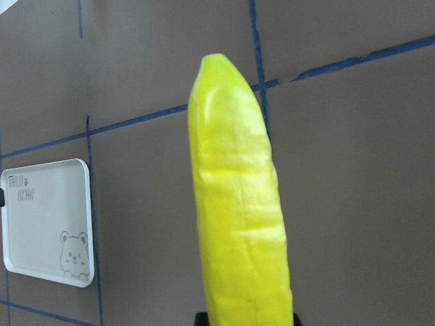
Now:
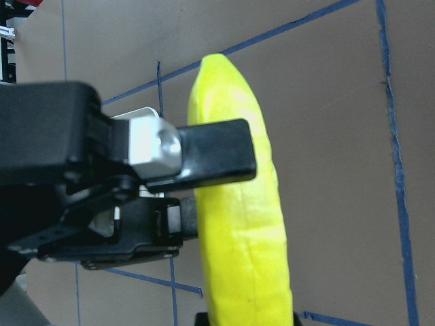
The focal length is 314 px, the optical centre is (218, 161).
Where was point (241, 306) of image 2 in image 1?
moved
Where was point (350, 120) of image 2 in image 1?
hidden
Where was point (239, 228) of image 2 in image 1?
moved
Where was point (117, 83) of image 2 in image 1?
[48, 130]
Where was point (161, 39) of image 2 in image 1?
[90, 95]
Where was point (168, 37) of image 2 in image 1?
[96, 94]
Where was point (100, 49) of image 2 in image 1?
[32, 95]
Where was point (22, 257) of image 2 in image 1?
out of view
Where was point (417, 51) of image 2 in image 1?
[290, 140]
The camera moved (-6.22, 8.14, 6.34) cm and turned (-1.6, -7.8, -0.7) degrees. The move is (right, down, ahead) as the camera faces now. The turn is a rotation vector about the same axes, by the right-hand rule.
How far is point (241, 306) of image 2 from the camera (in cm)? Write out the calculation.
In image 1: it moved, so can't triangulate
Depth ~ 11.8 cm
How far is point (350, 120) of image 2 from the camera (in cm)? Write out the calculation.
In image 1: hidden, so can't triangulate
Depth ~ 38.4 cm
